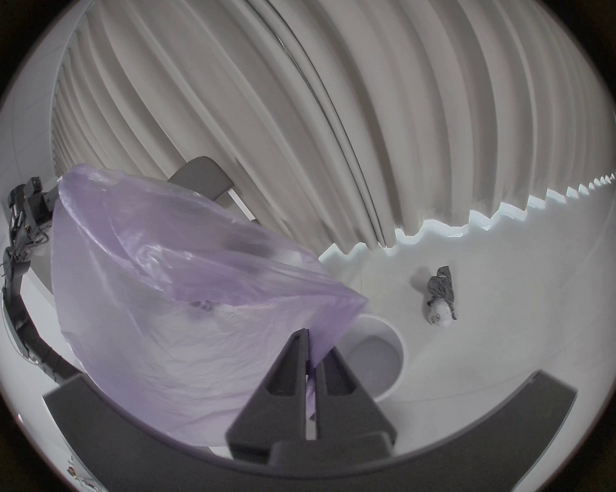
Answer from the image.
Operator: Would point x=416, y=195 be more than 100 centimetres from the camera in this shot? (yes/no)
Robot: No.
